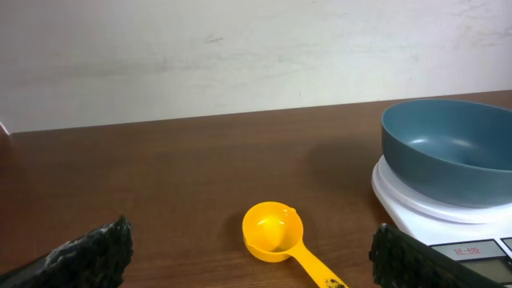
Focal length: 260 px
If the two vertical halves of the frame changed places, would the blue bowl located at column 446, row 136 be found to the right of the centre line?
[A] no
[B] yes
A
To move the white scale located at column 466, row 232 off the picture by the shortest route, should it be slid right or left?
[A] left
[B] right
B
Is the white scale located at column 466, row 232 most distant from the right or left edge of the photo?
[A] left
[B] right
A
